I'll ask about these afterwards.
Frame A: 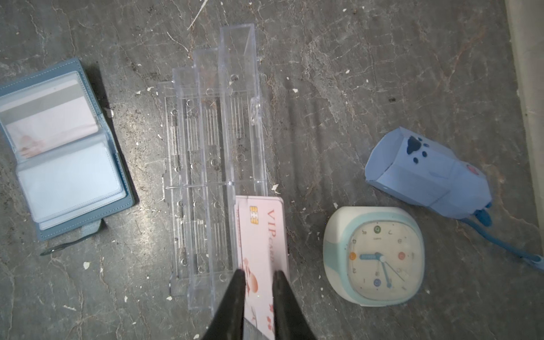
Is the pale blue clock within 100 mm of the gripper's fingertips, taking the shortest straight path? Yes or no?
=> no
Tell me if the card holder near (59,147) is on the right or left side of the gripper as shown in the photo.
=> left
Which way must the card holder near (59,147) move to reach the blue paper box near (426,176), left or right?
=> right
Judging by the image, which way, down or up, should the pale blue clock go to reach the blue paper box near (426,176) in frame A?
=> up
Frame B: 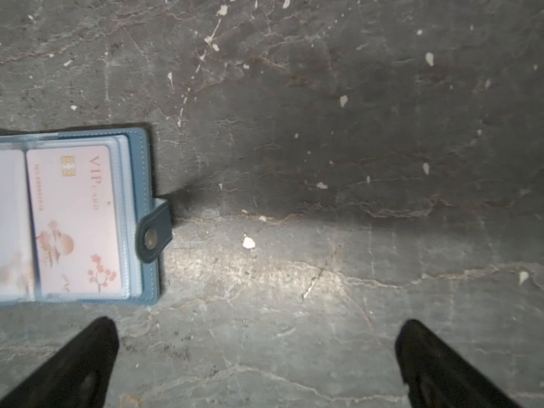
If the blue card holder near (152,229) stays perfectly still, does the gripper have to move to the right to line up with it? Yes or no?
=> no
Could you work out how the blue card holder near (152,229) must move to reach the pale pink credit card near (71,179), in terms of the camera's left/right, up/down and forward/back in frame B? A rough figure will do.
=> 61 mm left, 23 mm up, 31 mm forward
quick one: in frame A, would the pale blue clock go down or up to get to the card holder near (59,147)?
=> up
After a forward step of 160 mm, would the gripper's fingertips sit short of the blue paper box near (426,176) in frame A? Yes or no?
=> no
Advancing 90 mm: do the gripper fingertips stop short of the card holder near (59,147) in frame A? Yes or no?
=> yes
